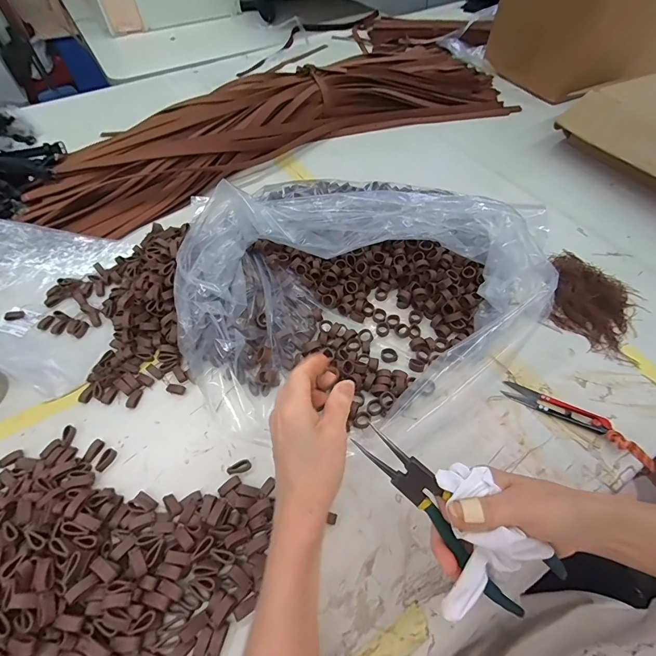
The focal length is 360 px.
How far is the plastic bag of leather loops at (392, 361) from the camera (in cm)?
42.8
